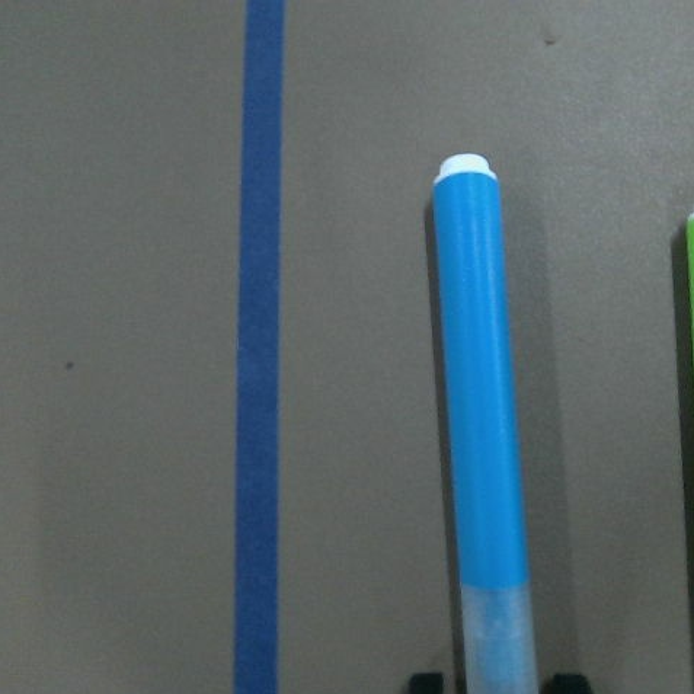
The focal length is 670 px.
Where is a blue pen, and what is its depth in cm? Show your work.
Position in the image: (466, 197)
Edge pixels: (449, 429), (515, 424)
Apparent size = √((515 - 449)² + (429 - 424)²) = 66 px
Physical size ≈ 1.5 cm
Distance from the camera = focal length × physical size / apparent size = 670 × 1.5 / 66 = 15.2 cm
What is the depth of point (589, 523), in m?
0.16
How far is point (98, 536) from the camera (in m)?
0.16
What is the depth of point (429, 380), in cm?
16.2
